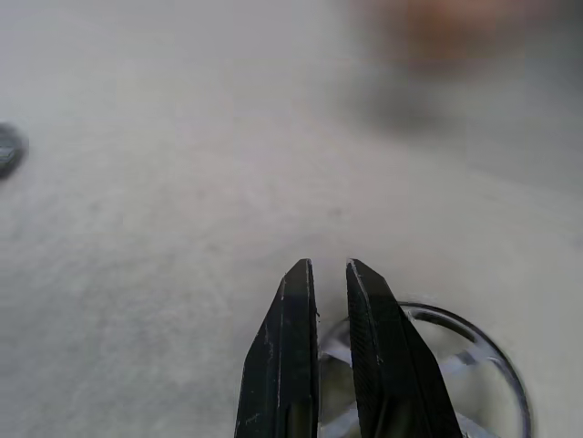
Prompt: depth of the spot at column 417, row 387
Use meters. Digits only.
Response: 0.063

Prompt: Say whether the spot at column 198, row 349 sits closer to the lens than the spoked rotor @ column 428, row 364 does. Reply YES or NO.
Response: NO

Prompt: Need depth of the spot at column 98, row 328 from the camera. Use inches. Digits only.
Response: 6.6

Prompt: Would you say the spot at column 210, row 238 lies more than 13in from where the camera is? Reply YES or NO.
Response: NO

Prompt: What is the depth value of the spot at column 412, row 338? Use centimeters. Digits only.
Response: 7.2

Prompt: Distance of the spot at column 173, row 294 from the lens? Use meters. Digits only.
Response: 0.178

